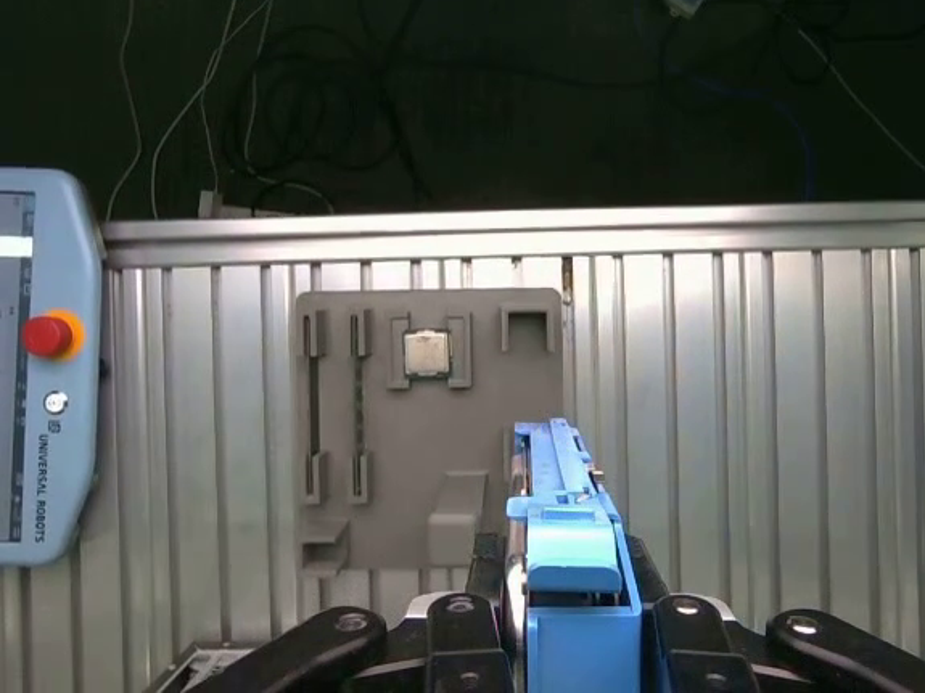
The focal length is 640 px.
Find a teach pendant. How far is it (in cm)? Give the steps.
Pixel: (41, 436)
Opposite edges: (52, 169), (52, 560)
Apparent size = 560 − 169 = 391 px
True size ≈ 29.1 cm
Distance from the camera = focal length × true size / apparent size = 640 × 29.1 / 391 = 47.6 cm
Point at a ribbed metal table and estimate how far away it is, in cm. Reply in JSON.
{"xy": [805, 404], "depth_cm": 50.8}
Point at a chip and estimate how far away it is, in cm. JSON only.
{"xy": [425, 352], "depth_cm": 48.4}
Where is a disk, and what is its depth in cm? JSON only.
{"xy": [567, 541], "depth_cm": 12.2}
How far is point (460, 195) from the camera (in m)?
1.338
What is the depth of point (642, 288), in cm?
50.7
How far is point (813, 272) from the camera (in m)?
0.508
